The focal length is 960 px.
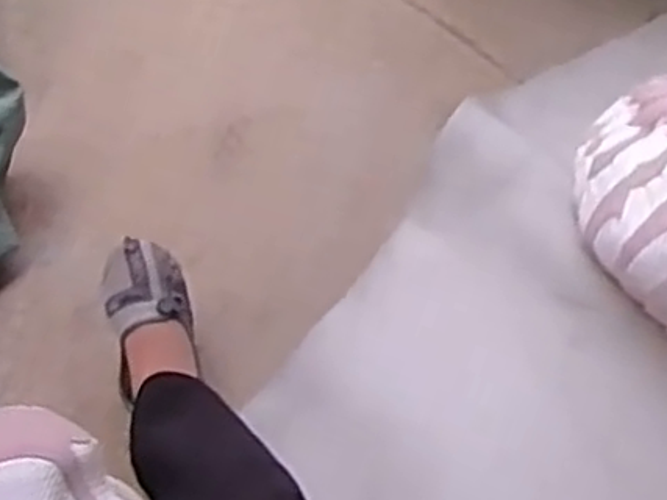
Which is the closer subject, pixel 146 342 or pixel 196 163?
pixel 146 342

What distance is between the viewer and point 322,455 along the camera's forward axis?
3.373 ft

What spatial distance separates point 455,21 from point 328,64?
0.208 m

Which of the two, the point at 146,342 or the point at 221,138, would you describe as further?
the point at 221,138

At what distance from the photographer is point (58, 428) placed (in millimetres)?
555

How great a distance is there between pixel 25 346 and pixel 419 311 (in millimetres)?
445

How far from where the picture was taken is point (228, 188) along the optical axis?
1.176m

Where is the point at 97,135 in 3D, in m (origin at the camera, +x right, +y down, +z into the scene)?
(-0.311, -0.150, 1.228)

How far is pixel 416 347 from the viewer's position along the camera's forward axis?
1099 millimetres

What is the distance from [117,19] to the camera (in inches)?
52.06

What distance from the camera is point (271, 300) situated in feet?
3.625

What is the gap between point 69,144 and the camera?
1224mm

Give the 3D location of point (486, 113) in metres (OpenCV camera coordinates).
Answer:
(0.183, -0.171, 1.206)

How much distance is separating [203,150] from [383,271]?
0.275m

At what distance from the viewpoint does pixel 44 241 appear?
44.38 inches

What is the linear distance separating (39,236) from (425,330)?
46.4 cm

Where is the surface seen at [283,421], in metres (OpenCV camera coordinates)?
(-0.056, 0.175, 1.032)

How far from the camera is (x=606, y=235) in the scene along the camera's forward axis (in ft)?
3.499

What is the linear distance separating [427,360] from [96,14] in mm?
677

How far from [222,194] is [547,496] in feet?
1.583
